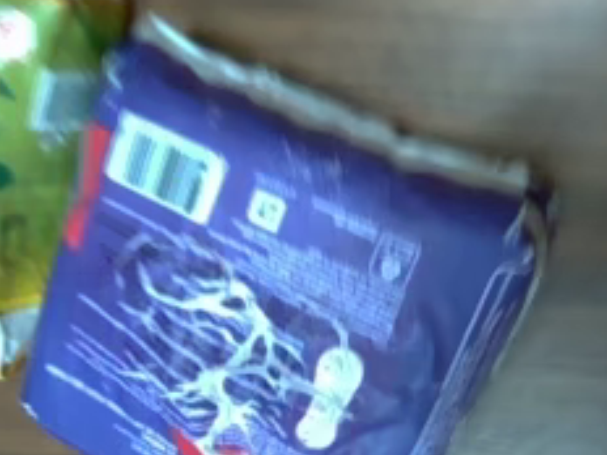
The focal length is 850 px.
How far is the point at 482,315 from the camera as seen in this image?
0.683 feet

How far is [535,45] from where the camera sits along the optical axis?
239 mm

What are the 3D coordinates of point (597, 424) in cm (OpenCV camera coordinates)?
(8.7, 5.9, 25.8)

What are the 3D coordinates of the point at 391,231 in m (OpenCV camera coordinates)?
(0.021, 0.001, 0.207)

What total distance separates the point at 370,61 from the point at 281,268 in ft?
0.25

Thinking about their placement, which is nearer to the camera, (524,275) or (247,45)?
(524,275)

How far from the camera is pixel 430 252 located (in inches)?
8.08

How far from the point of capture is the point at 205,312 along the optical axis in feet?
0.74

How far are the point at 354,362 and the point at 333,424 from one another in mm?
19

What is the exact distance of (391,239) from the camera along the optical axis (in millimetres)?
208

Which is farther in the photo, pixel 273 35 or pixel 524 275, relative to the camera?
pixel 273 35

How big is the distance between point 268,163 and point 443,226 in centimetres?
4.7

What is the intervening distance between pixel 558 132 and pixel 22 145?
0.16 m

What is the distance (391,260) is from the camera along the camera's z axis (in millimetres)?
208

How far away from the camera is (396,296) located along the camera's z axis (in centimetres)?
20.9

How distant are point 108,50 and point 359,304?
12.2 centimetres

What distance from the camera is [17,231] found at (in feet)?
0.89

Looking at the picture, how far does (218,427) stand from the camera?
0.766 feet

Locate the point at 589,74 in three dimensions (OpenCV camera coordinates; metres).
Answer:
(0.078, -0.042, 0.235)

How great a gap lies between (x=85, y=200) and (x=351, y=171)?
0.257 feet
